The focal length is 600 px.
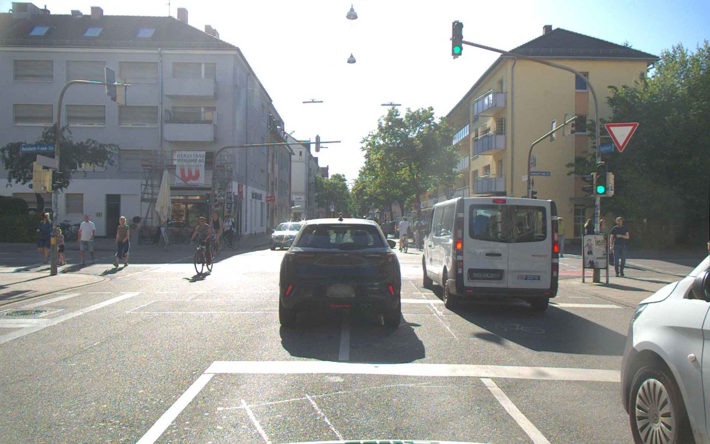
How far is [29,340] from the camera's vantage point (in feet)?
25.7

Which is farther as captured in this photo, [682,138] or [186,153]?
[186,153]

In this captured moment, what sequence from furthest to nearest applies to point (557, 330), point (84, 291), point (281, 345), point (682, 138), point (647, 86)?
point (647, 86) → point (682, 138) → point (84, 291) → point (557, 330) → point (281, 345)

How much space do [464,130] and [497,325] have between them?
47.9 meters

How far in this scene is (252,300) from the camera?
11483 mm

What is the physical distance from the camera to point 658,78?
32.5 metres

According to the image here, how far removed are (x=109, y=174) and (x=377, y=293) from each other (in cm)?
3616

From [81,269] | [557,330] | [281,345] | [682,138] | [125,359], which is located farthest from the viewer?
[682,138]

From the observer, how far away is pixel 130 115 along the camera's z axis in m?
40.1

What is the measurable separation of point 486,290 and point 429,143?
37252 mm

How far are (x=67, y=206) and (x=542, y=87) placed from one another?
32.9 metres

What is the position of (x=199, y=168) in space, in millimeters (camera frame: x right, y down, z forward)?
(-10133, -3019, 37575)

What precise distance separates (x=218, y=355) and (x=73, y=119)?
1512 inches

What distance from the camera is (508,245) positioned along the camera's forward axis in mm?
10074

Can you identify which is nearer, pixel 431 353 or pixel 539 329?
pixel 431 353

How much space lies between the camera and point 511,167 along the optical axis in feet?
133

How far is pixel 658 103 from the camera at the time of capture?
33270 mm

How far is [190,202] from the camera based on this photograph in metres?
37.7

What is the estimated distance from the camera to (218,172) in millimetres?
39980

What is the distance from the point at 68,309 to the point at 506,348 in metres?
7.77

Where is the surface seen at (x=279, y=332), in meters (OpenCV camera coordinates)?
(-1.13, 1.51, 8.33)

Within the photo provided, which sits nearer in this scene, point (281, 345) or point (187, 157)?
point (281, 345)

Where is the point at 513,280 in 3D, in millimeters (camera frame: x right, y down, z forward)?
(2569, 995, 10082)
